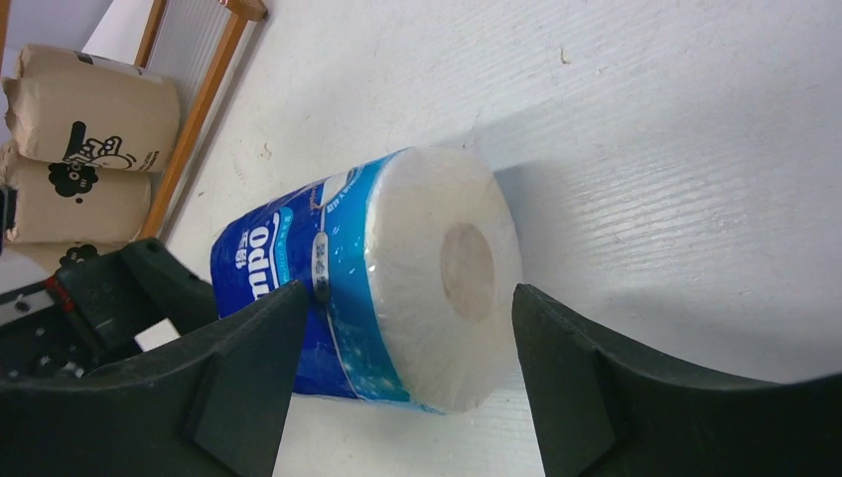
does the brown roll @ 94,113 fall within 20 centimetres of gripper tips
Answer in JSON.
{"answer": false}
